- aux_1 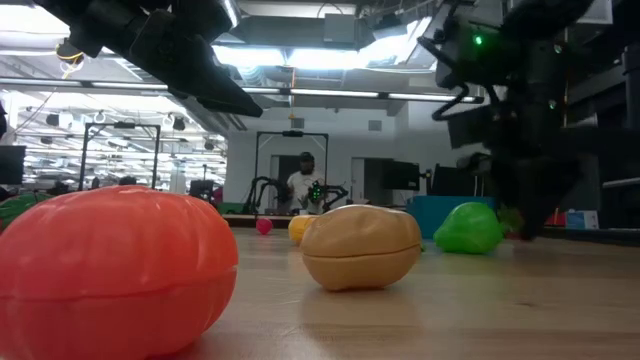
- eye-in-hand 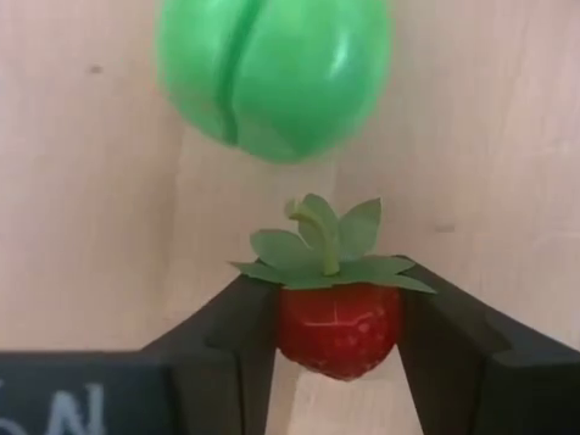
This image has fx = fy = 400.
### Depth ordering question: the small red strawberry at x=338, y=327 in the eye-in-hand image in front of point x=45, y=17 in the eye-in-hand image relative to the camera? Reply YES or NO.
YES

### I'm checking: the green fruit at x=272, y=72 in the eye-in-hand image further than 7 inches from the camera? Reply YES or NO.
NO

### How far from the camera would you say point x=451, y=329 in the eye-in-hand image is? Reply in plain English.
2.8 inches from the camera.

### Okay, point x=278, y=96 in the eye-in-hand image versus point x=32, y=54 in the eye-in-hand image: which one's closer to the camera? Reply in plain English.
Point x=278, y=96 in the eye-in-hand image is closer.

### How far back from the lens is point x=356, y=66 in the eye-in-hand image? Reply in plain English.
I'd say 2.8 inches.

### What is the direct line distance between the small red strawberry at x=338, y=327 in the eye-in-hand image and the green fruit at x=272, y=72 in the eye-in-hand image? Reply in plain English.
Just about 2.1 inches.

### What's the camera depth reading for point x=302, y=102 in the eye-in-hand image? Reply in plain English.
Its depth is about 2.8 inches.

